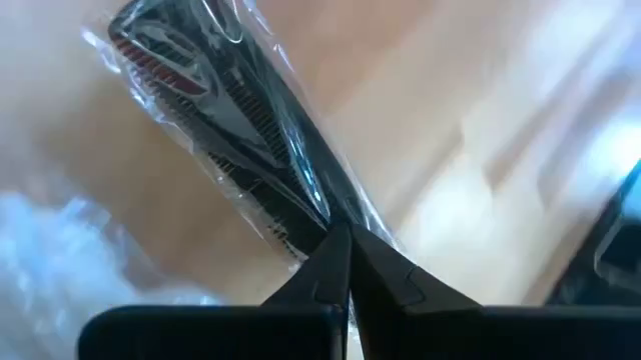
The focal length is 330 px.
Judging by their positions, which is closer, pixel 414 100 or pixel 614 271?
pixel 414 100

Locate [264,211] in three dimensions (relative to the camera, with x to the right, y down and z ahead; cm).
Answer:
(-1.6, 0.8, 9.1)

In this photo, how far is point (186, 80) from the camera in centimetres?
7.6

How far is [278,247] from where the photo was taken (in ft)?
0.312

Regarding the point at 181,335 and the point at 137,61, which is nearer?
the point at 181,335

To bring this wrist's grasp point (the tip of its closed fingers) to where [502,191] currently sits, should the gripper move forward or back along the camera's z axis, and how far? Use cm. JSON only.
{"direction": "forward", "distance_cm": 3.2}

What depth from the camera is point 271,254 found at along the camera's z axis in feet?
0.312

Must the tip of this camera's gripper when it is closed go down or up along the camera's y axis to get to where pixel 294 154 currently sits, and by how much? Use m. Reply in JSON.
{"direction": "up", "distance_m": 0.027}

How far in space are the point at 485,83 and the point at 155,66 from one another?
0.111 m

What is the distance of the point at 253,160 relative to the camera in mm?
87

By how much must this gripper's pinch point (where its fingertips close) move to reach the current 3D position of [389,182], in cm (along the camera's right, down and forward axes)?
(1.3, -1.9, 0.2)

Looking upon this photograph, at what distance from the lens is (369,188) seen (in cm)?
10.7

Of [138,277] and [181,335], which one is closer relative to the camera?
[181,335]

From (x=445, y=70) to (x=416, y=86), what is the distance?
1.4 centimetres

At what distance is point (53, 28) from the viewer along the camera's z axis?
0.062 m

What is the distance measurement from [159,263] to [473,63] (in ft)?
0.395

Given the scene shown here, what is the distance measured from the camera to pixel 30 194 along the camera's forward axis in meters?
0.065

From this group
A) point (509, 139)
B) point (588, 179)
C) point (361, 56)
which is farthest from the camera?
point (588, 179)

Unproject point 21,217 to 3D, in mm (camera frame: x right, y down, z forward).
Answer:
(-62, 7, 66)

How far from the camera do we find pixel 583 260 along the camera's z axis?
0.186m

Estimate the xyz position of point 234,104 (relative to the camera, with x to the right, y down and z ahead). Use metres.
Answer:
(-0.022, -0.020, 0.082)

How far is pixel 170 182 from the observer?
0.078 meters

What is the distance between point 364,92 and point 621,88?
0.163 m

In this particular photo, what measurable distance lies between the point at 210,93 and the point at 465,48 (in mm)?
89

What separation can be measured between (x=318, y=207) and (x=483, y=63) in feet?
0.272

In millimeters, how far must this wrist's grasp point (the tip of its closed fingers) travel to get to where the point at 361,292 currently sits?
28

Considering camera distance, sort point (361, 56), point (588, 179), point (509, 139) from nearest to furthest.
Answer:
point (361, 56) → point (509, 139) → point (588, 179)
